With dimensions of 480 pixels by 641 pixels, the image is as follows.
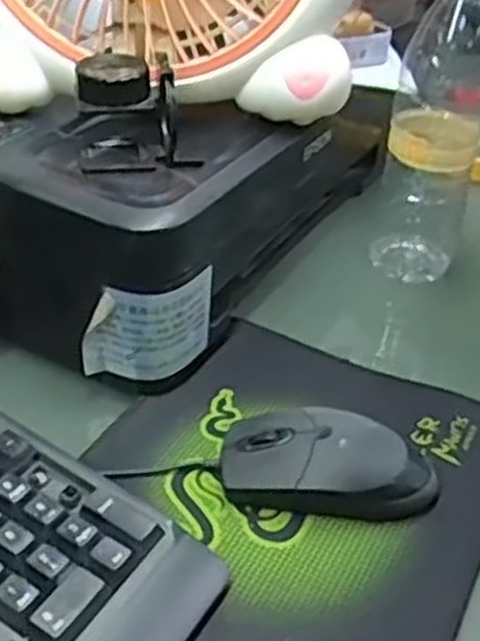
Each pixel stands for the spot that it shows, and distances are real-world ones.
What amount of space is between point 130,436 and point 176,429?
0.027 m

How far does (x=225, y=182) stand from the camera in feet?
1.504

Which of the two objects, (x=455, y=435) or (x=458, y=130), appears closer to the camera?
(x=455, y=435)

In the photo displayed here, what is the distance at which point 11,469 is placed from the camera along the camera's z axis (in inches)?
15.06

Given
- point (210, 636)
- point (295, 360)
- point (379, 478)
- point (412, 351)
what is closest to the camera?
point (210, 636)

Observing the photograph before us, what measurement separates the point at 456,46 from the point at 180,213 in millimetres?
232

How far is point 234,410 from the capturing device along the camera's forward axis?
479mm

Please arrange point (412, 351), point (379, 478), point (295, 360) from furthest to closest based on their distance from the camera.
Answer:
1. point (412, 351)
2. point (295, 360)
3. point (379, 478)

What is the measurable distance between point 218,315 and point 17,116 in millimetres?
171

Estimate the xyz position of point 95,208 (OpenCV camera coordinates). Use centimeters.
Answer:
(-7.5, -5.8, 42.1)

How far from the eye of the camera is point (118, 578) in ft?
1.154

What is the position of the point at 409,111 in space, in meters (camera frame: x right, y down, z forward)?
(0.113, -0.140, 0.540)

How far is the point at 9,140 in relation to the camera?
1.509ft

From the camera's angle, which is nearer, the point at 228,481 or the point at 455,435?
the point at 228,481

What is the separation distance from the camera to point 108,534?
0.365 meters

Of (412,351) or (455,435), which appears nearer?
(455,435)

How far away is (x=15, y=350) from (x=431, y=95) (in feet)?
1.084

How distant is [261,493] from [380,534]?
64mm

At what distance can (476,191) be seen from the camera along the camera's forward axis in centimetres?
77.0

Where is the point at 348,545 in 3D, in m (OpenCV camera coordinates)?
(0.054, 0.112, 0.403)

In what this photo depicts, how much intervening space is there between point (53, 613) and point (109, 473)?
0.345 ft

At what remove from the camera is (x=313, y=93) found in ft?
1.601

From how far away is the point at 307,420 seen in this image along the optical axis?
43.0 centimetres
